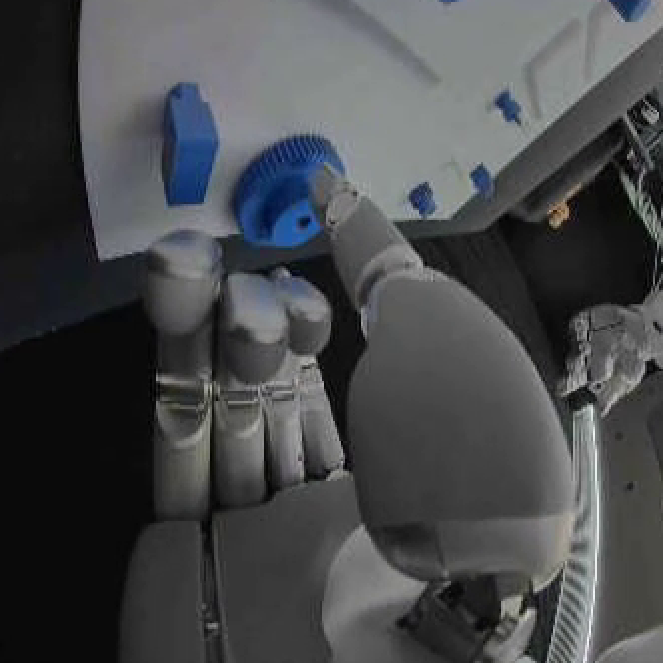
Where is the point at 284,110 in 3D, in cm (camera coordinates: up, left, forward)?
(7.4, 2.1, 9.7)

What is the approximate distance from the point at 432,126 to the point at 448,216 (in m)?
0.23

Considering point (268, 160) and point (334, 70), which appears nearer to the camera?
point (334, 70)

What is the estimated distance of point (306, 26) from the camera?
0.223 feet

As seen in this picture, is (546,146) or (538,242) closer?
(546,146)

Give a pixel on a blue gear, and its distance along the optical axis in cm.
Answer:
[286,188], 11.7 cm

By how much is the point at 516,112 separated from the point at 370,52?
133 millimetres

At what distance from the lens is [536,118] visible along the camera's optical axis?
19.0cm

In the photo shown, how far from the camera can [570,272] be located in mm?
2117

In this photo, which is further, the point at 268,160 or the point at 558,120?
the point at 558,120

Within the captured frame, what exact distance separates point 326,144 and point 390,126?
0.145 feet

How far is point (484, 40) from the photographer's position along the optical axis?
0.302 feet

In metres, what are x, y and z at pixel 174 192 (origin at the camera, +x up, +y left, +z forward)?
(0.033, 0.048, 0.069)

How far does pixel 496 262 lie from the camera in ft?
6.17

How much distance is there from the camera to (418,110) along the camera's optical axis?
0.430 ft

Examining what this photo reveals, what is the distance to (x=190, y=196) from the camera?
74 mm

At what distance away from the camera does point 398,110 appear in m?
0.12

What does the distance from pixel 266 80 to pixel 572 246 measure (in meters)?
3.27
